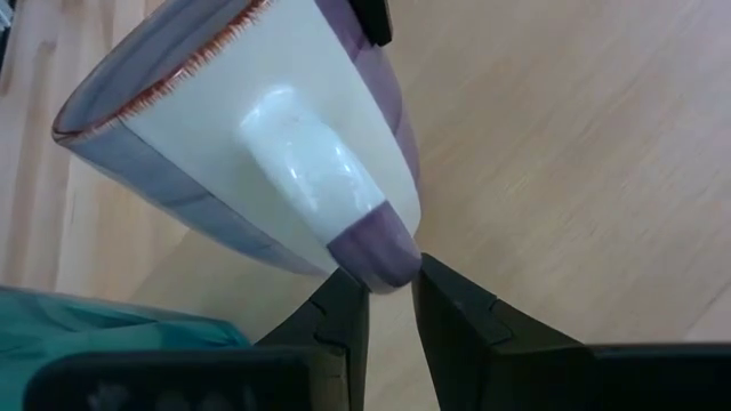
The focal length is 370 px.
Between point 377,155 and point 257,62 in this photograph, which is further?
point 377,155

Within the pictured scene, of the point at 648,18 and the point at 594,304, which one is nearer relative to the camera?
the point at 594,304

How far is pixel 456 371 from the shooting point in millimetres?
75

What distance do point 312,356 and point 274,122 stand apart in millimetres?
53

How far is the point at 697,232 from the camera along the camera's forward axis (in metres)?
0.14

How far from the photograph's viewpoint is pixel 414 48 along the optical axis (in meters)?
0.21

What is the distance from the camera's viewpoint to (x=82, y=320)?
11.8 centimetres

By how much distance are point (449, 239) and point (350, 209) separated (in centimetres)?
10.6

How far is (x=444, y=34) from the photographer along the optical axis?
0.20m

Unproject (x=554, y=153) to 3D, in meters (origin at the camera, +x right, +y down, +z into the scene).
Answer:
(0.084, -0.022, 0.163)

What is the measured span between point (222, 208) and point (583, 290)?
0.440 ft

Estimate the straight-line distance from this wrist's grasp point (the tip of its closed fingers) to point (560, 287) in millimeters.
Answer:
78

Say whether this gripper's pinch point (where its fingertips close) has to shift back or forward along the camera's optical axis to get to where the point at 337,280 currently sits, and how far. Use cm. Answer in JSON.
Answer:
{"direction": "back", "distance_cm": 2.5}

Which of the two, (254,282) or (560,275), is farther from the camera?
(254,282)

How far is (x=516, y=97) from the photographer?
177 mm

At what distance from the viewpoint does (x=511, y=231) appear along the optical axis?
0.16 meters

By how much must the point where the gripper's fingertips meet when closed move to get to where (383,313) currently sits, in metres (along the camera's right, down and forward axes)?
(-0.002, 0.031, 0.058)

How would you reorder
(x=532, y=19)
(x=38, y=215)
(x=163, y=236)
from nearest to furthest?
(x=532, y=19) → (x=163, y=236) → (x=38, y=215)

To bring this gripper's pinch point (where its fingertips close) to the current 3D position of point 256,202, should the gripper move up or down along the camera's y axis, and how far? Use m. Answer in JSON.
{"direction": "up", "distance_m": 0.019}

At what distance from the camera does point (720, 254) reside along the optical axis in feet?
0.43

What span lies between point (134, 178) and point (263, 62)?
42mm

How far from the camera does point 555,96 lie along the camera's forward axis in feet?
0.56

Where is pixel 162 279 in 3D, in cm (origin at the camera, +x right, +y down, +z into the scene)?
(-14.6, 5.4, 26.9)

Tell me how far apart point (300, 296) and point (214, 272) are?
57 mm

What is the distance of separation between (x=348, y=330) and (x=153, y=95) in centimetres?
5.7

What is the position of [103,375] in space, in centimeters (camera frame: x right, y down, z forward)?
(-2.4, 1.6, 3.5)

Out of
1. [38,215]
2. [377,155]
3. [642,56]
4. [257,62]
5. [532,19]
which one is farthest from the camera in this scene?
[38,215]
